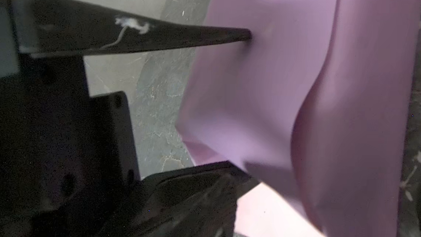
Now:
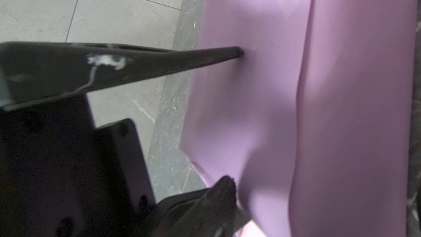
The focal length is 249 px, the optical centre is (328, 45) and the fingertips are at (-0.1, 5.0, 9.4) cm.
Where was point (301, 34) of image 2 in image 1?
[329, 13]
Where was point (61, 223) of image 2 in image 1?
[65, 178]
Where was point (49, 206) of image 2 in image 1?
[57, 159]
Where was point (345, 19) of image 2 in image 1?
[366, 3]
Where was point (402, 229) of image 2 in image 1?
[394, 208]
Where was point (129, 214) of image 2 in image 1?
[118, 184]
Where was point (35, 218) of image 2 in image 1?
[47, 166]
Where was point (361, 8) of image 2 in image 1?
out of view
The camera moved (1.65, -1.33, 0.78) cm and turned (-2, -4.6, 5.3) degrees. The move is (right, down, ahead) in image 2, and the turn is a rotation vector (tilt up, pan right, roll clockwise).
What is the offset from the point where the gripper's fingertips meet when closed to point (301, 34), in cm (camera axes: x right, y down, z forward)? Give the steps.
In image 1: (329, 13)
Lens distortion: small
Corrected for the turn = (329, 13) rotated by (2, 4.6, -5.3) degrees = (346, 3)
Disparity in x = 346 - 301 = 45 px
Pixels from centre = 346 - 328 = 18 px
Depth = (focal length * move right - pixels from centre * move ahead) / disparity = (249 * 1.65 - 18 * 0.78) / 45 = (410.85 - 14.04) / 45 = 396.81 / 45 = 8.8 cm
Right of the camera = (x - centre x) * depth / focal length = (301 - 328) * 8.8 / 249 = -1.0 cm
Down from the camera = (y - centre y) * depth / focal length = (34 - 45) * 8.8 / 249 = -0.4 cm
From the fingertips = (right, down, depth) - fingertips = (-1.0, -0.4, 8.8) - (-0.1, 5.0, 9.4) = (-0.9, -5.4, -0.6) cm
If I closed now, would that point be between the fingertips? no
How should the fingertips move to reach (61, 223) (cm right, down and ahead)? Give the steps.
In image 1: (65, 178)
Lens distortion: small
Corrected for the turn = (65, 178) rotated by (2, 4.6, -5.3) degrees = (120, 178)
Disparity in x = 120 - 61 = 59 px
Pixels from centre = 120 - 328 = -208 px
Depth = (focal length * move right - pixels from centre * move ahead) / disparity = (249 * 1.65 - (-208) * 0.78) / 59 = (410.85 - (-162.24)) / 59 = 573.09 / 59 = 9.7 cm
Right of the camera ~ -10.4 cm
Down from the camera ~ 6.5 cm
From the fingertips = (right, down, depth) - fingertips = (-10.4, 6.5, 9.7) - (-0.1, 5.0, 9.4) = (-10.3, 1.5, 0.3) cm
If I closed now, would that point be between the fingertips? no
